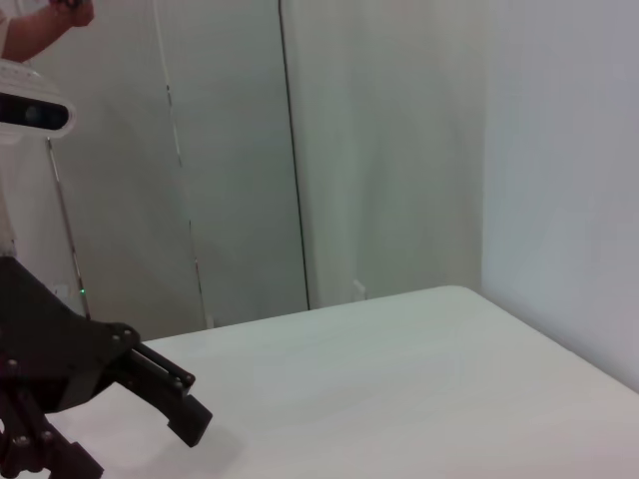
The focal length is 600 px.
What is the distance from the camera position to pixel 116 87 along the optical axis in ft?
6.066

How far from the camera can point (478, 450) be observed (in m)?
0.485

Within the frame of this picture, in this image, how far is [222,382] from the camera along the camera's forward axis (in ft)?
1.992

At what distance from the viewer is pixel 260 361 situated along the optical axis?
64.5 centimetres

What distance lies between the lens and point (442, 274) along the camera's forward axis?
1002 mm

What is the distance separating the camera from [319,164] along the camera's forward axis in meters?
1.680

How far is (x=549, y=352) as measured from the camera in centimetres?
63.0

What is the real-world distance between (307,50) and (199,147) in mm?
514

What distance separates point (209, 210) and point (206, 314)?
0.379m

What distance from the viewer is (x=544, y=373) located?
59.1cm

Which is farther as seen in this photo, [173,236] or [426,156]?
[173,236]

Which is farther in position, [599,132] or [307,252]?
[307,252]

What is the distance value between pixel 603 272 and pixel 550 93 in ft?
0.612

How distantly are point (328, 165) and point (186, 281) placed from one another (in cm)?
76.9

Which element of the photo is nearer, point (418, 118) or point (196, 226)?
point (418, 118)

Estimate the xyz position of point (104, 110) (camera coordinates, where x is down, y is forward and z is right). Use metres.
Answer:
(-0.402, 1.870, -0.680)

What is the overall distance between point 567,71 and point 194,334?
492 millimetres

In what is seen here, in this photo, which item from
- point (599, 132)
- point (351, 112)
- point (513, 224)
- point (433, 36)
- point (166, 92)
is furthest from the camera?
point (166, 92)

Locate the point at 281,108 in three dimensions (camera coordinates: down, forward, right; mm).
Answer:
(-417, 1897, -141)

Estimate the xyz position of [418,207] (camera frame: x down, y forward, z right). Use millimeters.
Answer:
(-60, 1062, 163)

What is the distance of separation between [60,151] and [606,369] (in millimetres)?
1747

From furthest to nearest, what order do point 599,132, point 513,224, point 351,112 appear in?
1. point 351,112
2. point 513,224
3. point 599,132

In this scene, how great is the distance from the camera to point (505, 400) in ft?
1.808
